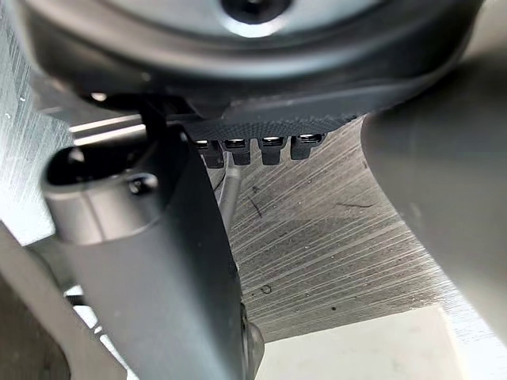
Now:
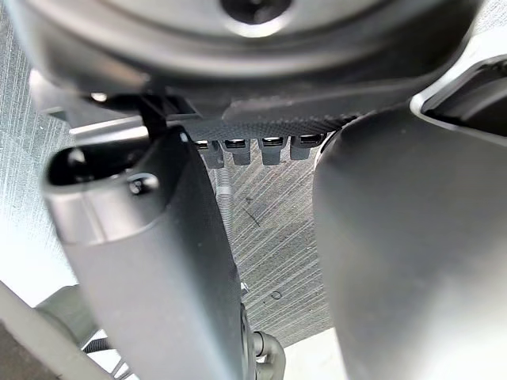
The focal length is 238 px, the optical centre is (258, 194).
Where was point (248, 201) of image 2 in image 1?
[254, 190]
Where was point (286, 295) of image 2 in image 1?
[276, 291]
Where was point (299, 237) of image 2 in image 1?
[299, 235]
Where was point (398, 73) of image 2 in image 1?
on the gripper
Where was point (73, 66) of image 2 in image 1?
on the gripper
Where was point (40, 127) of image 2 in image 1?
hidden
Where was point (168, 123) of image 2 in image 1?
on the gripper
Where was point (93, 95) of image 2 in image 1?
on the gripper
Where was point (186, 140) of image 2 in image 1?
on the gripper
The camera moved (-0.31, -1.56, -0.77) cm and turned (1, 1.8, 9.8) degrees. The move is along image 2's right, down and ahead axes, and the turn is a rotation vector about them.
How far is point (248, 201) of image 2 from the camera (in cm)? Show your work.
Match in image 1: (254, 190)
Lens distortion: small
Without the rotation = (254, 190) rotated by (-1, -1.8, -9.8) degrees = (246, 196)
Shift in y = 196 - 201 = -5 px, too small to triangulate
Estimated depth ≈ 67.7 cm
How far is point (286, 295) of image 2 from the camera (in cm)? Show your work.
Match in image 1: (276, 291)
Lens distortion: small
Without the rotation = (276, 291) rotated by (-1, -1.8, -9.8) degrees = (285, 292)
Shift in y = 292 - 295 = -3 px, too small to triangulate
Estimated depth ≈ 85.9 cm
